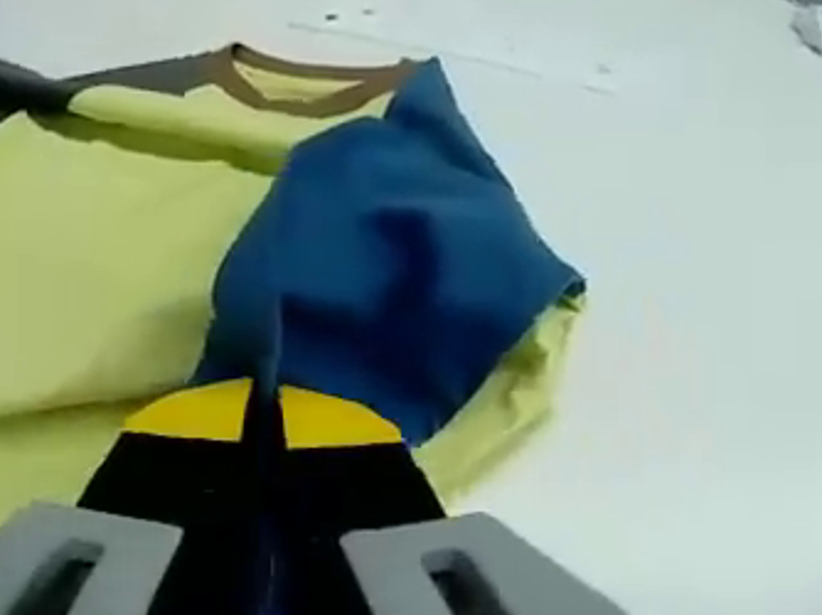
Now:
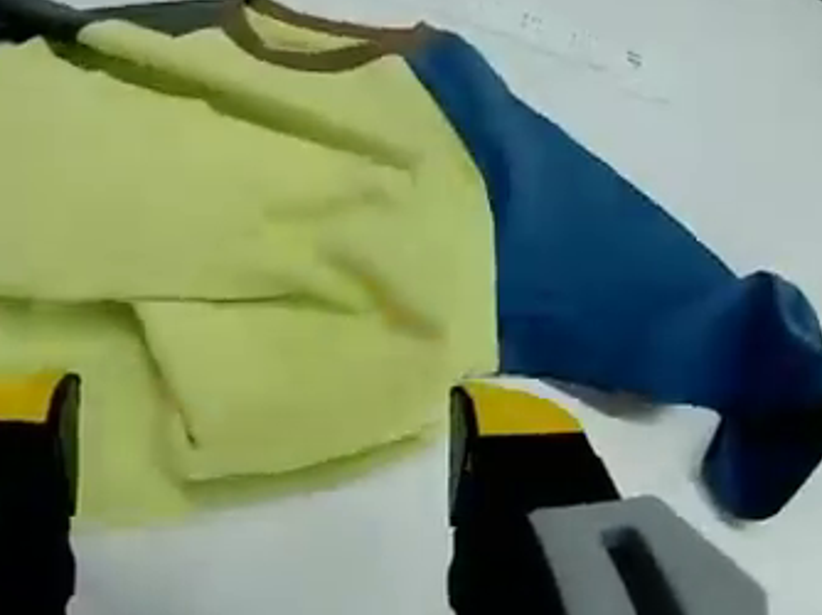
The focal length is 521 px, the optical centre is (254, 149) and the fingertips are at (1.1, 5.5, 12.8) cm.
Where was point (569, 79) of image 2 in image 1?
[547, 95]
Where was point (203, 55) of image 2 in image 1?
[209, 113]
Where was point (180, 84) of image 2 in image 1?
[194, 146]
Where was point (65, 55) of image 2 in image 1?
[54, 127]
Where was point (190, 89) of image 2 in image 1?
[205, 151]
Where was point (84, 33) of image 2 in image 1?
[77, 101]
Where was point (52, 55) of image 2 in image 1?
[40, 128]
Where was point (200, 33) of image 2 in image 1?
[198, 91]
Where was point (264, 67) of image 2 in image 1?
[271, 119]
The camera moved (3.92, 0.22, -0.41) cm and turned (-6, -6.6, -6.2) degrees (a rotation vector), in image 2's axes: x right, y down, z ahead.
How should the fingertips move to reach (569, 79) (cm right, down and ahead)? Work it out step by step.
Match in image 1: (547, 95)
Lens distortion: large, but it has little effect on this depth
With the camera's turn undone = (547, 95) rotated by (6, 6.6, 6.2) degrees = (645, 71)
Disparity in x = 645 - 569 = 76 px
Pixels from centre = 645 - 254 = 391 px
Depth = (focal length * move right - pixels from centre * move ahead) / disparity = (521 * 3.92 - 391 * (-0.41)) / 76 = (2042.32 - (-160.31)) / 76 = 2202.63 / 76 = 29.0 cm
Right of the camera ≈ 20.4 cm
Down from the camera ≈ -4.5 cm
Offset = (right, down, depth) - fingertips = (20.4, -4.5, 29.0) - (1.1, 5.5, 12.8) = (19.3, -10.0, 16.2) cm
Would closing now pinch that exact spot? no
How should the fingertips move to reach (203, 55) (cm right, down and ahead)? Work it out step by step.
Match in image 1: (209, 113)
Lens distortion: small
With the camera's turn undone = (209, 113) rotated by (6, 6.6, 6.2) degrees = (276, 56)
Disparity in x = 276 - 203 = 73 px
Pixels from centre = 276 - 254 = 22 px
Depth = (focal length * move right - pixels from centre * move ahead) / disparity = (521 * 3.92 - 22 * (-0.41)) / 73 = (2042.32 - (-9.02)) / 73 = 2051.34 / 73 = 28.1 cm
Right of the camera = (x - centre x) * depth / focal length = (203 - 254) * 28.1 / 521 = -2.8 cm
Down from the camera = (y - centre y) * depth / focal length = (55 - 149) * 28.1 / 521 = -5.1 cm
Offset = (right, down, depth) - fingertips = (-2.8, -5.1, 28.1) - (1.1, 5.5, 12.8) = (-3.9, -10.6, 15.3) cm
Would closing now pinch that exact spot? no
